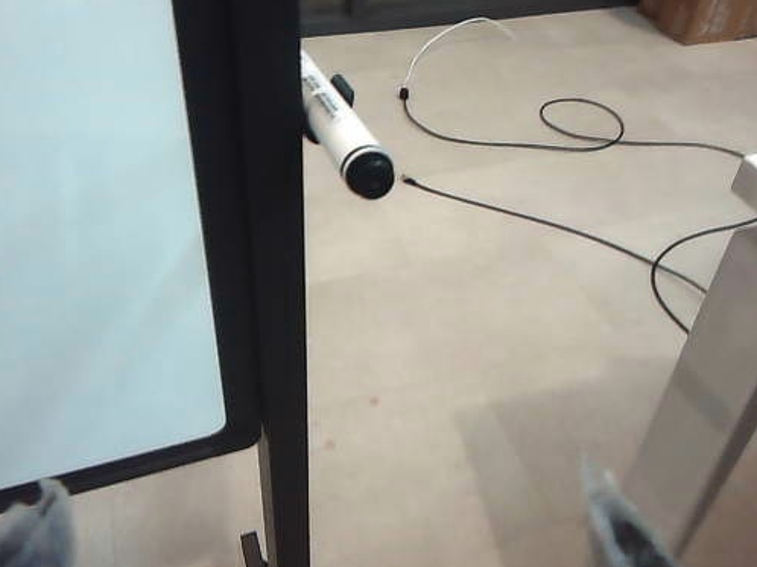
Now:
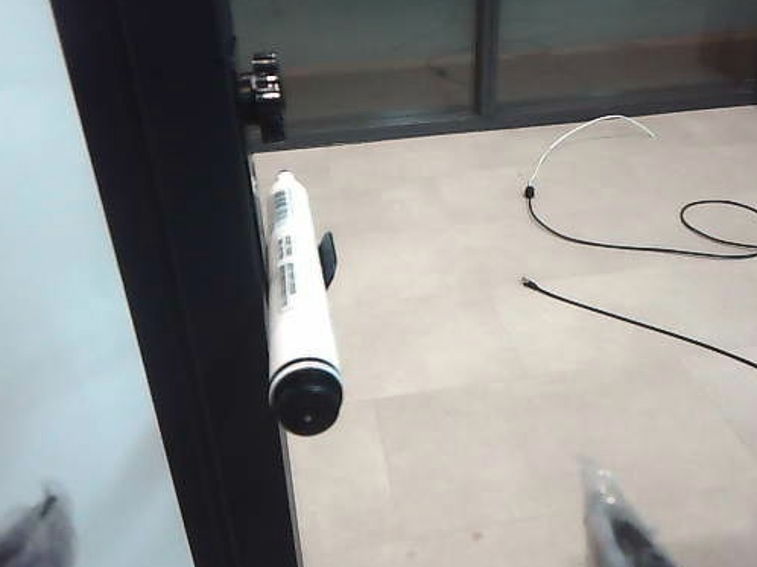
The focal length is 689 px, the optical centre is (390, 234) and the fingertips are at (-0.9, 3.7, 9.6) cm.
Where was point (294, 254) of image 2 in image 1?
[322, 87]
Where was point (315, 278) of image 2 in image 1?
[346, 102]
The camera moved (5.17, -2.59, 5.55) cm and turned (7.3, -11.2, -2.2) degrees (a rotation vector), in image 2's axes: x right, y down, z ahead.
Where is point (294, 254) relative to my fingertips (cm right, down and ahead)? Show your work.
Match in image 1: (322, 87)
Lens distortion: small
Without the rotation = (322, 87) rotated by (-7.3, 11.2, 2.2) degrees = (461, 177)
Shift in x = 461 - 294 = 167 px
Pixels from centre = 461 - 390 = 71 px
Depth = (focal length * move right - pixels from centre * move ahead) / shift = (689 * 5.17 - 71 * 5.55) / 167 = (3562.13 - 394.05) / 167 = 3168.08 / 167 = 19.0 cm
Right of the camera = (x - centre x) * depth / focal length = (294 - 390) * 19.0 / 689 = -2.6 cm
Down from the camera = (y - centre y) * depth / focal length = (254 - 234) * 19.0 / 689 = 0.6 cm
Offset = (right, down, depth) - fingertips = (-2.6, 0.6, 19.0) - (-0.9, 3.7, 9.6) = (-1.7, -3.1, 9.4) cm
Between the fingers? no
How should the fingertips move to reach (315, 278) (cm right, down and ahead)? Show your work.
Match in image 1: (346, 102)
Lens distortion: small
Without the rotation = (346, 102) rotated by (-7.3, 11.2, 2.2) degrees = (484, 192)
Shift in x = 484 - 315 = 169 px
Pixels from centre = 484 - 390 = 94 px
Depth = (focal length * move right - pixels from centre * move ahead) / shift = (689 * 5.17 - 94 * 5.55) / 169 = (3562.13 - 521.7) / 169 = 3040.43 / 169 = 18.0 cm
Right of the camera = (x - centre x) * depth / focal length = (315 - 390) * 18.0 / 689 = -2.0 cm
Down from the camera = (y - centre y) * depth / focal length = (278 - 234) * 18.0 / 689 = 1.1 cm
Offset = (right, down, depth) - fingertips = (-2.0, 1.1, 18.0) - (-0.9, 3.7, 9.6) = (-1.1, -2.6, 8.4) cm
Between the fingers? no
